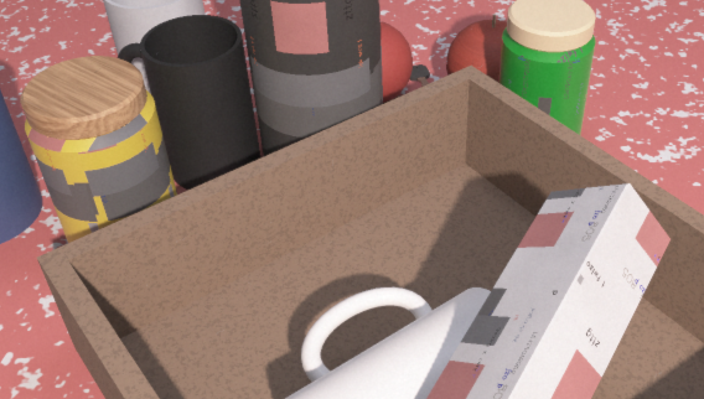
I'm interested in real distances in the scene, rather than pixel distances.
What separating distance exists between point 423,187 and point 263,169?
0.137 m

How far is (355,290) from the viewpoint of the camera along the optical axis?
519 mm

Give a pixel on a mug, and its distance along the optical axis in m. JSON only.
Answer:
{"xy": [200, 96], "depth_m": 0.547}

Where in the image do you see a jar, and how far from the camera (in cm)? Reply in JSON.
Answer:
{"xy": [549, 55], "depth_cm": 54.1}

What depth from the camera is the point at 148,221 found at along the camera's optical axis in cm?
46.8

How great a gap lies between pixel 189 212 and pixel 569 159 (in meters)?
0.227

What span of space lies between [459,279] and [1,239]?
0.990 ft

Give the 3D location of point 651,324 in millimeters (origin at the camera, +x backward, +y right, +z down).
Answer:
(-485, 176, 73)

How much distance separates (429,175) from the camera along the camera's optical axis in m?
0.590

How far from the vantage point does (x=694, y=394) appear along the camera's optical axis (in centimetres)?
44.7

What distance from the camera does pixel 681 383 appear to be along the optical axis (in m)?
0.453

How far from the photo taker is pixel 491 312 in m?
0.373

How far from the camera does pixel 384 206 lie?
57.6 centimetres

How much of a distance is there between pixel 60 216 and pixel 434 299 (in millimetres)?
236

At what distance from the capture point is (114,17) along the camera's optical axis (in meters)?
0.635

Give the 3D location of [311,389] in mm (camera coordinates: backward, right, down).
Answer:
(-385, -18, 87)
